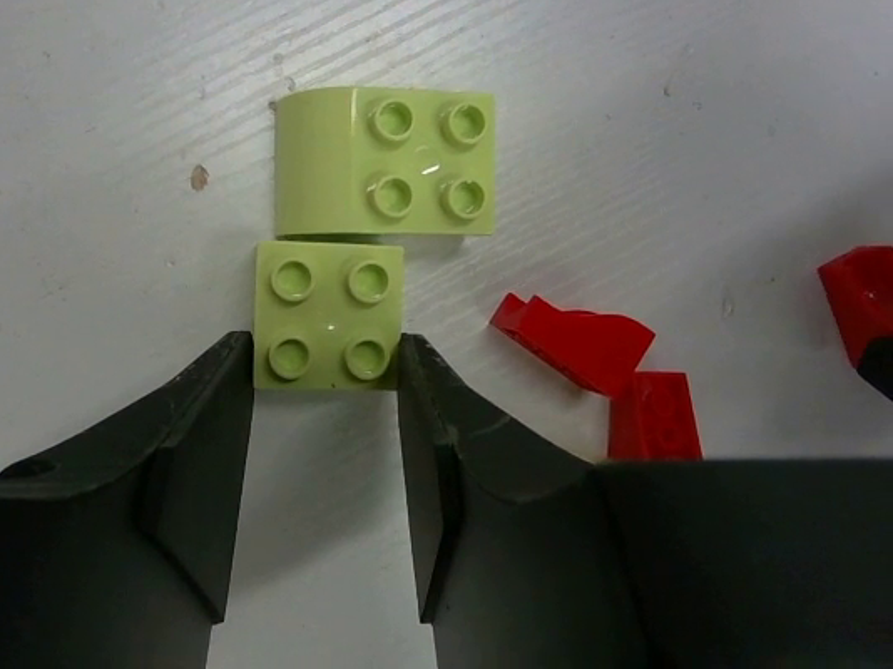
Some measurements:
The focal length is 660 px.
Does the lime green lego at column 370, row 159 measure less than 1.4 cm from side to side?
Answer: no
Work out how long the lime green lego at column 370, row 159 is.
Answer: The estimate for the length of the lime green lego at column 370, row 159 is 4.9 cm.
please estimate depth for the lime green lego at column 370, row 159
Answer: The lime green lego at column 370, row 159 sits 14.1 cm from the camera.
